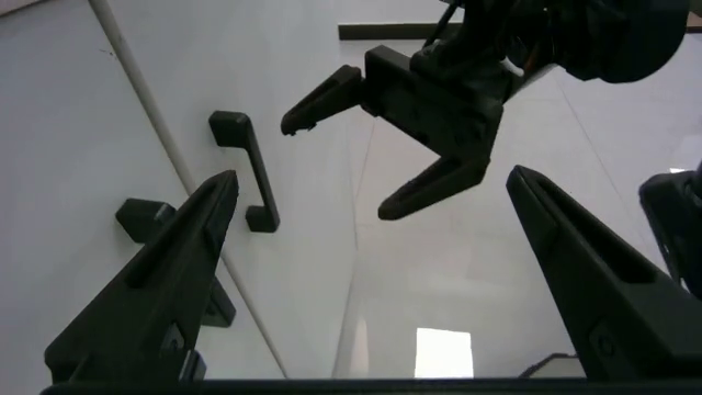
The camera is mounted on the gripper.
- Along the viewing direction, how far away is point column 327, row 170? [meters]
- The depth is 0.567 meters.
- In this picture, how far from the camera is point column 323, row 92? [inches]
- I'd say 10.8 inches.
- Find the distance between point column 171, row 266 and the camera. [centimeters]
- Roughly 8.6 centimeters from the viewpoint.
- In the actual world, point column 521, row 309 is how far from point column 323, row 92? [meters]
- Close to 0.792 meters.
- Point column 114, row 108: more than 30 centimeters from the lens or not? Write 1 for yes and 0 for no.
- 0
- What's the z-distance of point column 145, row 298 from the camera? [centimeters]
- 7.7 centimeters from the camera.
